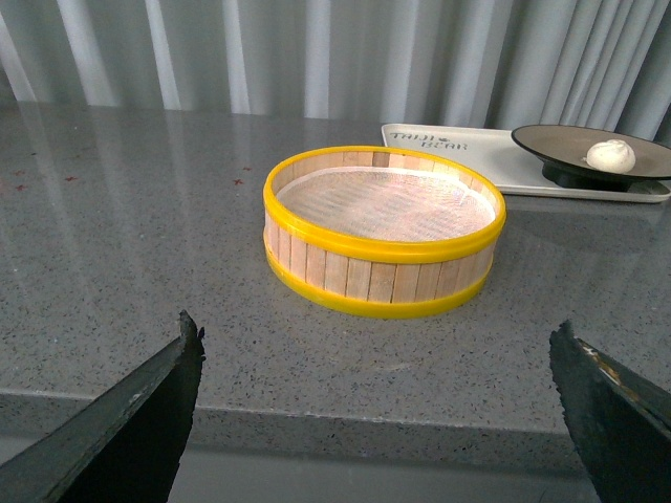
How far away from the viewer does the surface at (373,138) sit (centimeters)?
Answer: About 73.3 centimeters.
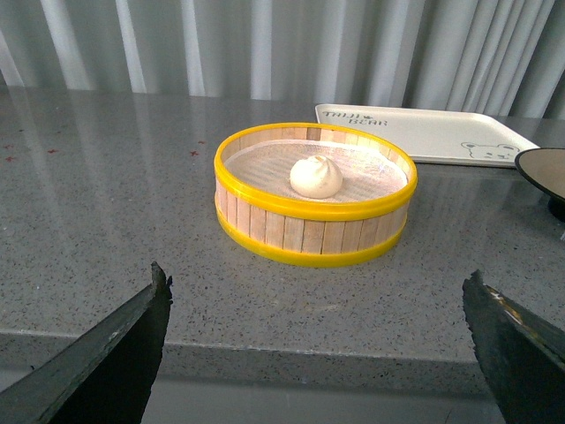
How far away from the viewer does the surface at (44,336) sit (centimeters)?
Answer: About 25.3 centimeters.
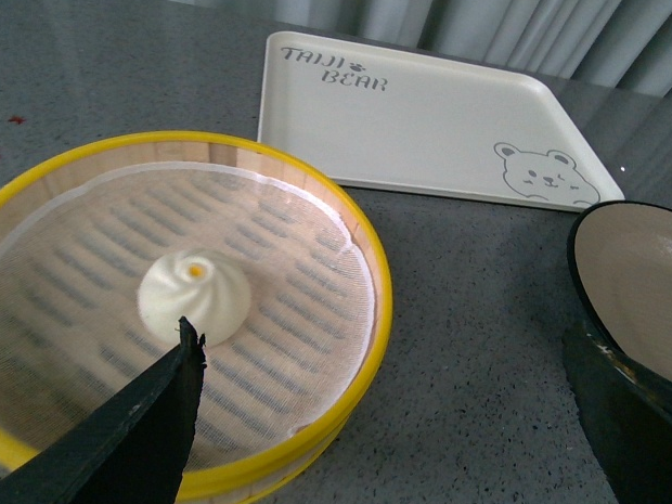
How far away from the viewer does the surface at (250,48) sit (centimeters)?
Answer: About 52.7 centimeters.
